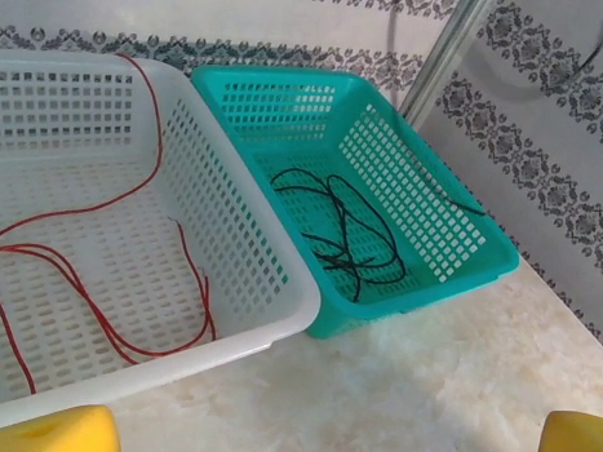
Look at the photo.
At what distance from the camera does the spot at x=54, y=244 appear? -> 468 millimeters
Let me know the depth of the spot at x=469, y=9. -> 794 millimeters
Tell me the distance from the viewpoint to the spot at x=386, y=193. -> 670 millimeters
Let me know whether the spot at x=282, y=353 is farther from the camera than 1000 millimeters. -> no
Find the real distance, not the image one, between the spot at x=386, y=193 and the spot at x=469, y=9. -> 354 millimeters
Checking: how far is the spot at x=249, y=252 from my camera right now? -> 456 millimeters
